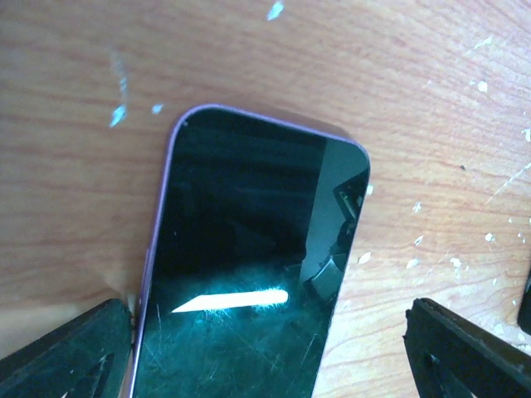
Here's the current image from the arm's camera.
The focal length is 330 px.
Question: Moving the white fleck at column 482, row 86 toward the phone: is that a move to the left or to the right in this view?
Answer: left

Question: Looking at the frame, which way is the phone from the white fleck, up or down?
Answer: down

